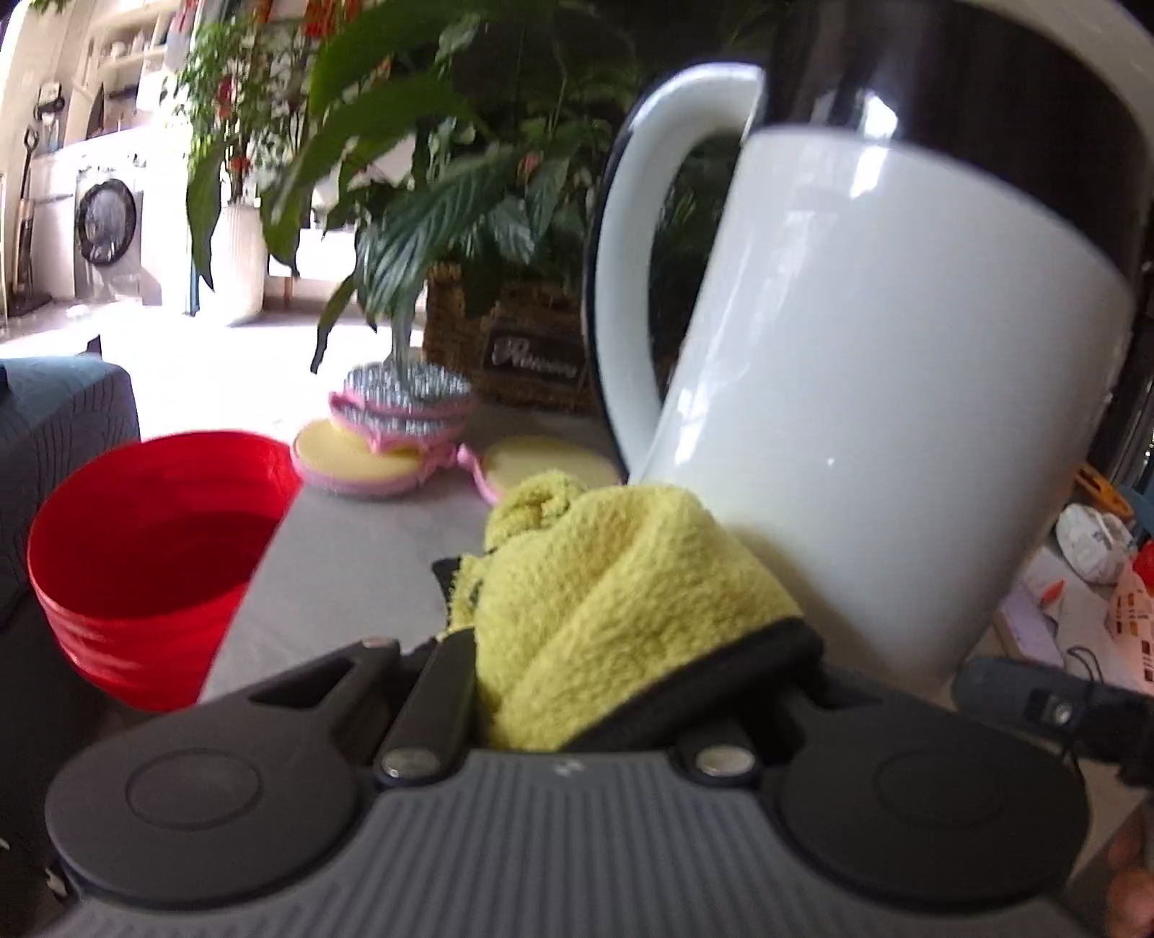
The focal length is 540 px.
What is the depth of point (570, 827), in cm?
4.9
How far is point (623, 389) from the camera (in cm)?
20.3
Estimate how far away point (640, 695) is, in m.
0.073
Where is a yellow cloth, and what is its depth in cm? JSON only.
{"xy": [595, 594], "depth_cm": 8.2}
